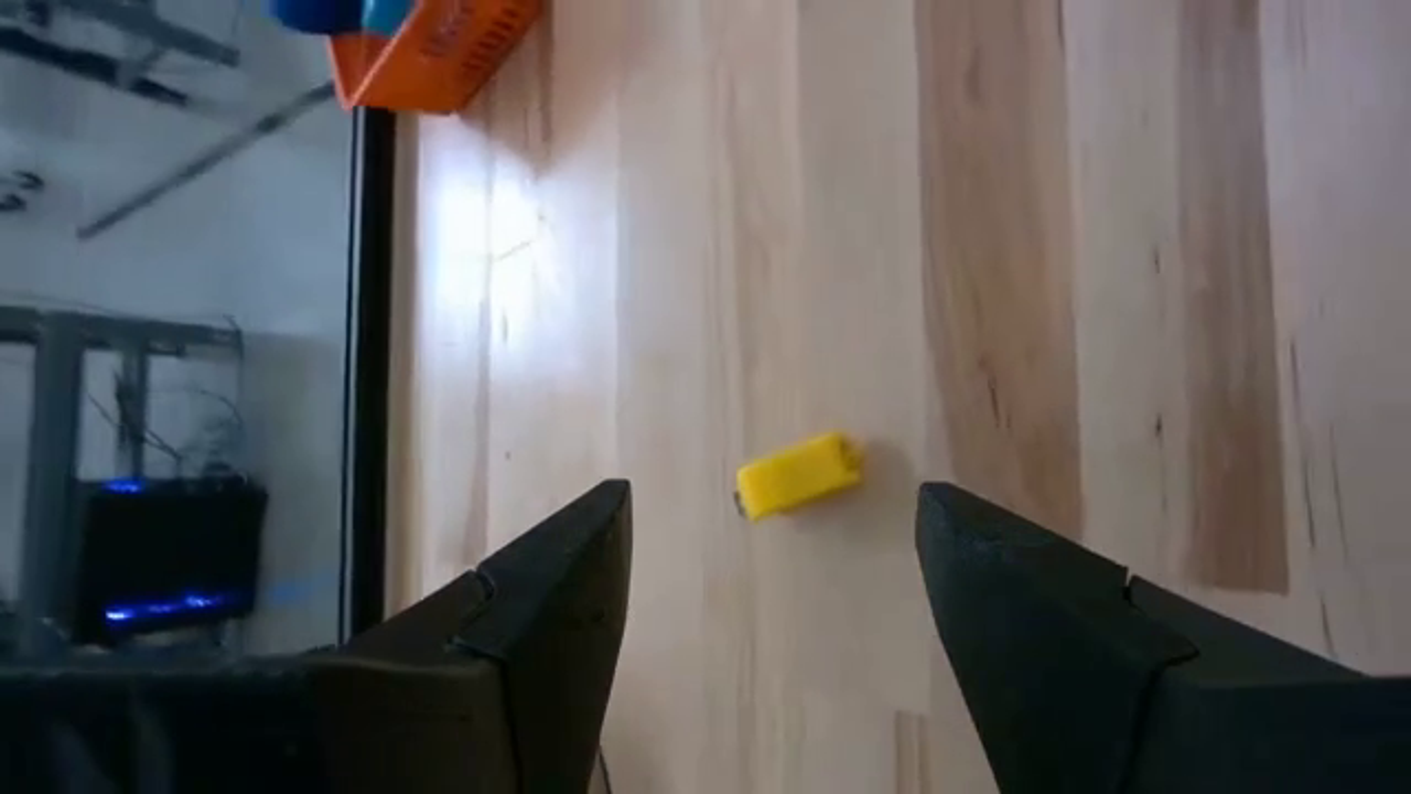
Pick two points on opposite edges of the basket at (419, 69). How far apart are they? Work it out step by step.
Actual span ≈ 8.6 cm
Opposite edges: (331, 57), (503, 57)
Span in the image = 503 − 331 = 172 px
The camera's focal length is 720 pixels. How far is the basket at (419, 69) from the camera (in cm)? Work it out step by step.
Distance = focal length × actual span ÷ span in the image = 720 × 8.6 ÷ 172 = 36.0 cm
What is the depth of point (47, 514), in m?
2.123
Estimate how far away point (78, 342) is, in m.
2.277
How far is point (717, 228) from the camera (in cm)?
27.8
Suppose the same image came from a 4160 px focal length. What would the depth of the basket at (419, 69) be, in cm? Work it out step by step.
Distance = focal length × actual span ÷ span in the image = 4160 × 8.6 ÷ 172 = 208.0 cm
